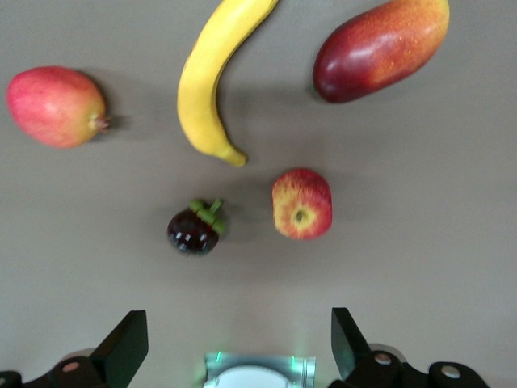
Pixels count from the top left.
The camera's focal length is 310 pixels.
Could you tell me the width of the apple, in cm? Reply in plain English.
I'd put it at 6.2 centimetres.
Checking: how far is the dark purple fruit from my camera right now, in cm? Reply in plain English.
Roughly 36.1 centimetres from the viewpoint.
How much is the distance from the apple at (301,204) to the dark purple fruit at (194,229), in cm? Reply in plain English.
Looks like 12.9 centimetres.
